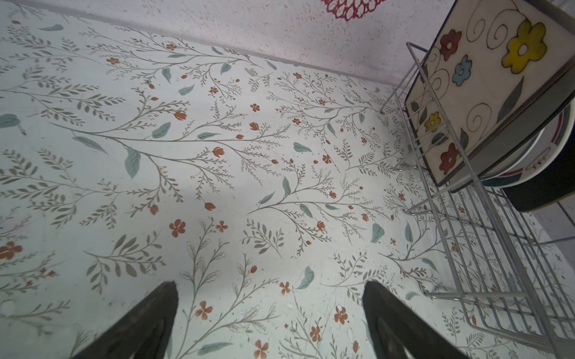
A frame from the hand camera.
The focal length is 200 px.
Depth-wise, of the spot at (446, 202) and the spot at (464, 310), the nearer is the spot at (464, 310).
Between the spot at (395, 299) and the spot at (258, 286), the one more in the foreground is the spot at (395, 299).
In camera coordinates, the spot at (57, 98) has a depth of 241 mm.
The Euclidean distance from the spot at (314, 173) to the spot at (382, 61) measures 426 mm.
